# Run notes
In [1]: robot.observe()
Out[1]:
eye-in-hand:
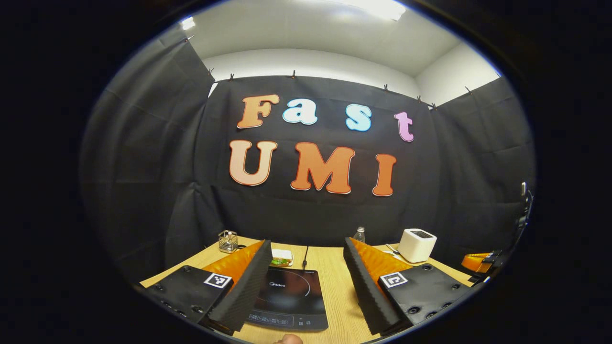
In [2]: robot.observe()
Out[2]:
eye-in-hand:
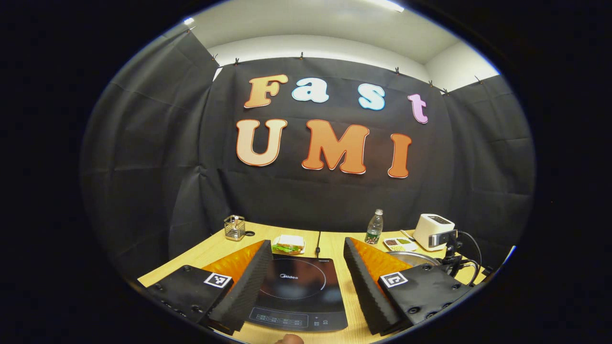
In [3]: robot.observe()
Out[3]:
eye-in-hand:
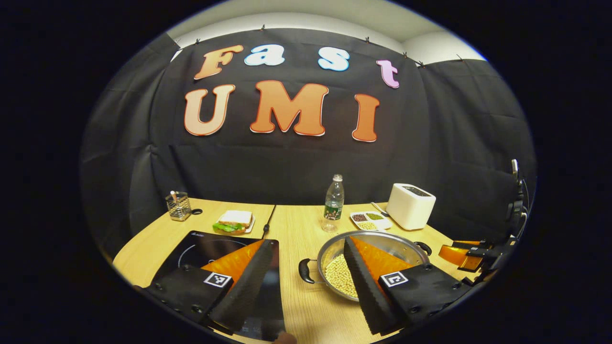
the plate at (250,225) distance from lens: 52.6cm
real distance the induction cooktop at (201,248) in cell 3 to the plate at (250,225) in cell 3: 25.0cm
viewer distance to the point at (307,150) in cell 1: 93.1cm
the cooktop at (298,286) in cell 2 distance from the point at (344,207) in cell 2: 64.1cm
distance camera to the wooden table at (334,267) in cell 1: 59.1cm
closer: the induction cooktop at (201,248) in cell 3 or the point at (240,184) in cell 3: the induction cooktop at (201,248) in cell 3
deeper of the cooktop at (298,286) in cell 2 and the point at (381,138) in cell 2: the point at (381,138) in cell 2
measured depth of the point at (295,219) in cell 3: 63.3cm
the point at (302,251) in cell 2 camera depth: 56.9cm
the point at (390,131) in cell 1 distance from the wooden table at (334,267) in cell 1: 102.8cm
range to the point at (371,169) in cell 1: 92.5cm
